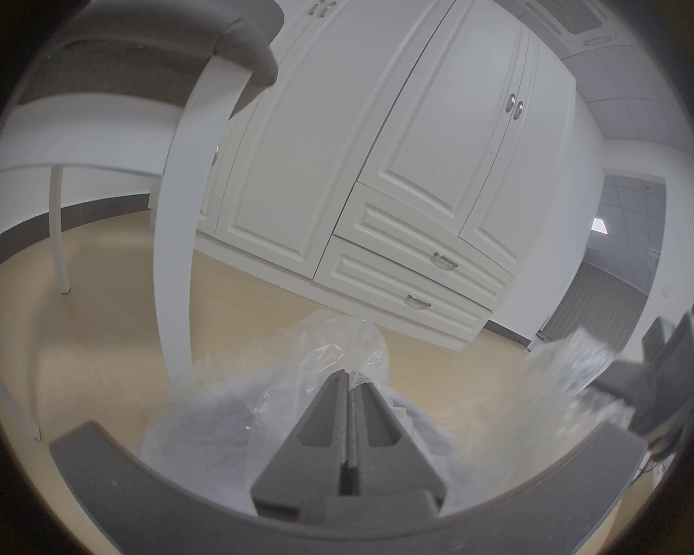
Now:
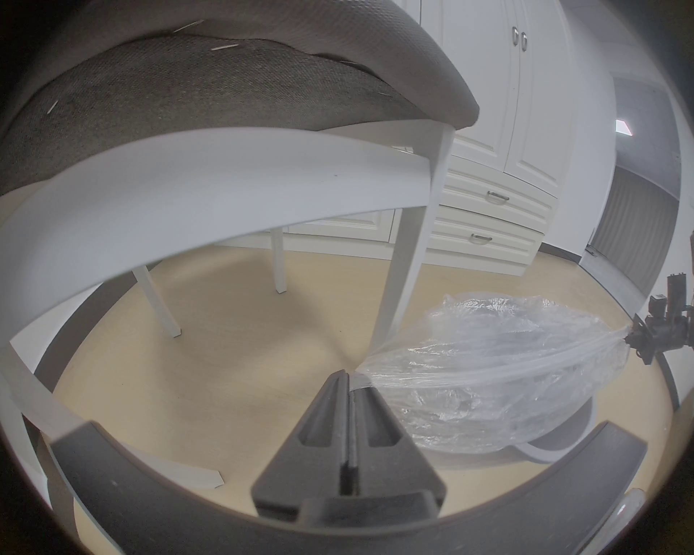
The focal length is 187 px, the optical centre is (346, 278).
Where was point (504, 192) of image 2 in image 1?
[454, 257]
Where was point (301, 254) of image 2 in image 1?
[220, 264]
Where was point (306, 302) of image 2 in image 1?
[188, 312]
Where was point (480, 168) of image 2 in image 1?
[432, 225]
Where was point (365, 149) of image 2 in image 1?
moved
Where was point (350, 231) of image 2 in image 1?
[275, 256]
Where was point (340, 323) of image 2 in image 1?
[206, 348]
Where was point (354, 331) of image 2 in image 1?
[216, 362]
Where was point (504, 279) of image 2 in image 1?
[438, 351]
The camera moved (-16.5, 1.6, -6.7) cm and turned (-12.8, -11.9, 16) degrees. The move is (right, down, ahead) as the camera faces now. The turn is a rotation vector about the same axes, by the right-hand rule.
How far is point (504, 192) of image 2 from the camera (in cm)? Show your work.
Match in image 1: (454, 257)
Lens distortion: too large to triangulate
Depth by eye ≈ 55.3 cm
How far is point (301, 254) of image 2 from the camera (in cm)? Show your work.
Match in image 1: (220, 264)
Lens distortion: too large to triangulate
Depth by eye ≈ 75.9 cm
